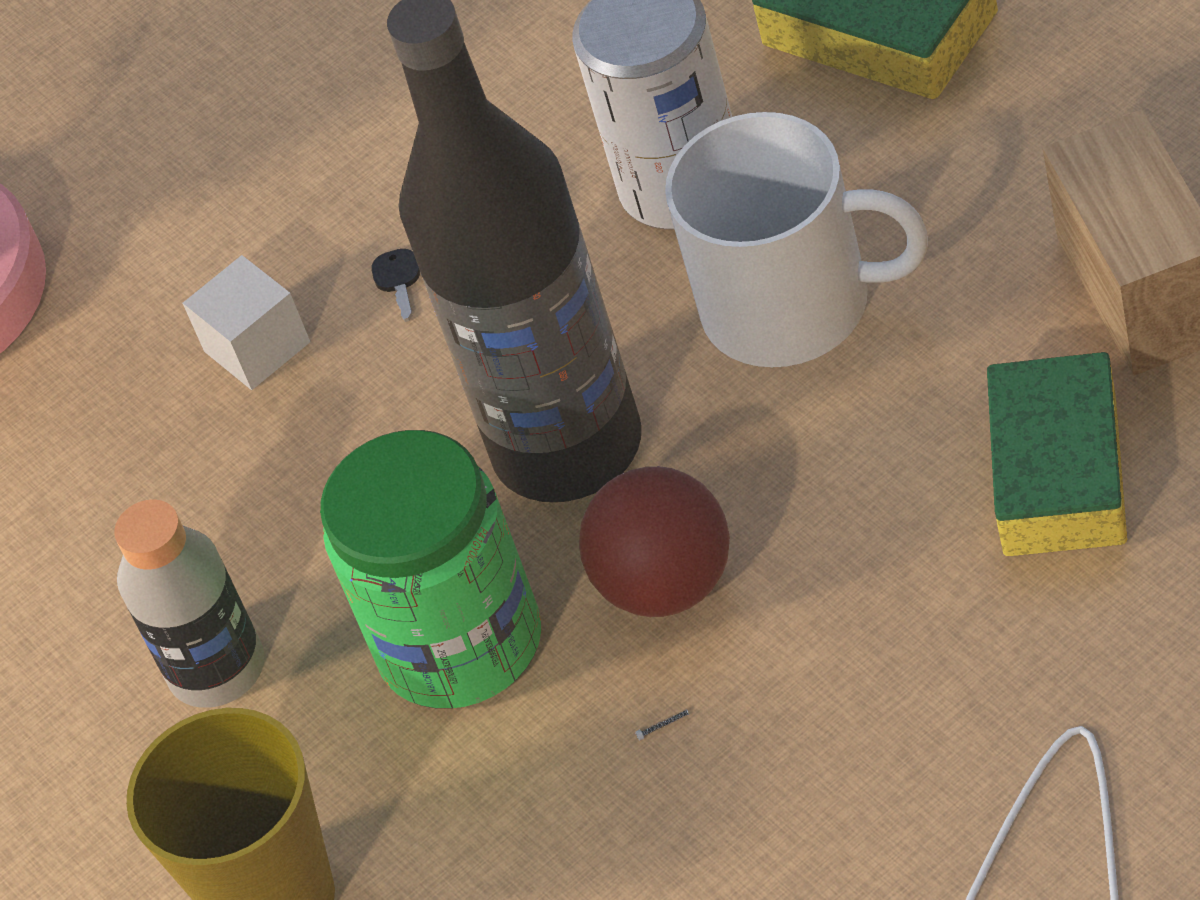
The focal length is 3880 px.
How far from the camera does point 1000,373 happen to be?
71.54 inches

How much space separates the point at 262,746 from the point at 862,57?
508mm

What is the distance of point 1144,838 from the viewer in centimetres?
169.2

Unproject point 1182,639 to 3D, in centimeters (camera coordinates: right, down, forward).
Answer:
(26.3, 8.6, 175.0)

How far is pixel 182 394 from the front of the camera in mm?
1958

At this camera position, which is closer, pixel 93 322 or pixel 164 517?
pixel 164 517

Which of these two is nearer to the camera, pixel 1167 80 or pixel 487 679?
pixel 487 679

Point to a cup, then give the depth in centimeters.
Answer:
(229, 807), 175.1 centimeters

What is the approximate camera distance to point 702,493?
1.783 meters

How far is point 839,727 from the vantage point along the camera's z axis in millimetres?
1758

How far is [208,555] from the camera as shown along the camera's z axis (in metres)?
1.781

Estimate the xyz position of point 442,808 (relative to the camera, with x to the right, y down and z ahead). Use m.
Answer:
(-0.072, 0.164, 1.775)

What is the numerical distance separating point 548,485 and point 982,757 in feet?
0.857

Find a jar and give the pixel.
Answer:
(430, 569)

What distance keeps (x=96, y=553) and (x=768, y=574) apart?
33.9 cm

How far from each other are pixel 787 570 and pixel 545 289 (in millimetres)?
183

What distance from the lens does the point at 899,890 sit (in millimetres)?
1701

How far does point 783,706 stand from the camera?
1771mm

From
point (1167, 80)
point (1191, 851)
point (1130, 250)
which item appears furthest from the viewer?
point (1167, 80)
